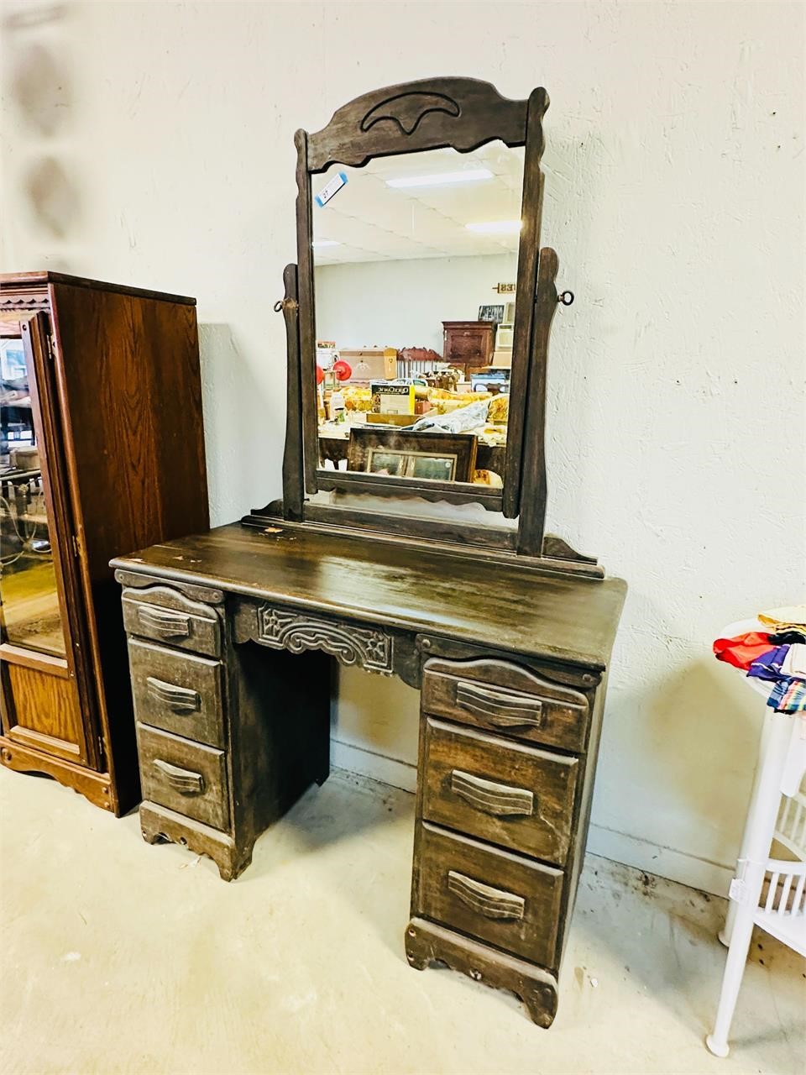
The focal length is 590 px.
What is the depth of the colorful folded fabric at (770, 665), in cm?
105.7
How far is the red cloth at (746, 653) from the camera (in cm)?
111.7
